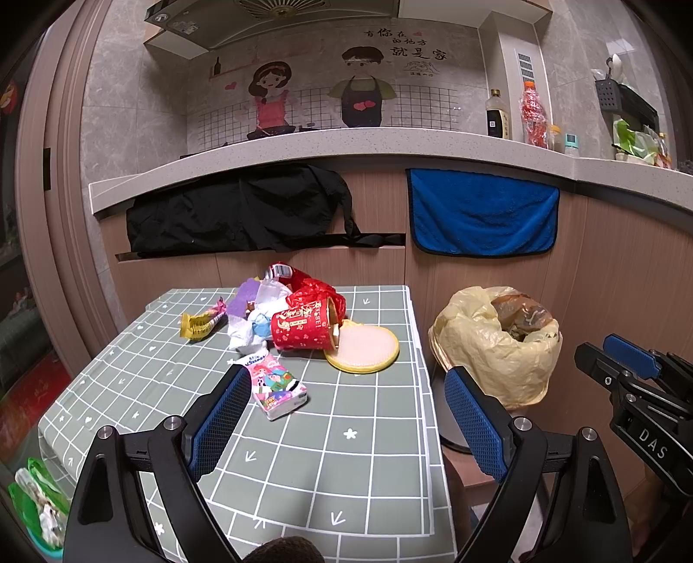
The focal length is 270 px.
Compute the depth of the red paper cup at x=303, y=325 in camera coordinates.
about 34.2 cm
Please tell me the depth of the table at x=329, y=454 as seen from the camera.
about 23.5 cm
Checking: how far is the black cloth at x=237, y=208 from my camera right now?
about 51.3 cm
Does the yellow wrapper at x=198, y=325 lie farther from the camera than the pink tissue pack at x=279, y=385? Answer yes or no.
yes
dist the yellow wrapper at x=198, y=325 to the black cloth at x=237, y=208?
about 25.8 cm
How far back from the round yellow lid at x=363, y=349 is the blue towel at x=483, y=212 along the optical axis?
about 10.3 cm
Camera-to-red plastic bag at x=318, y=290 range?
about 43.6 cm
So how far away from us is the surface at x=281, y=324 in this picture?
about 34.9 cm
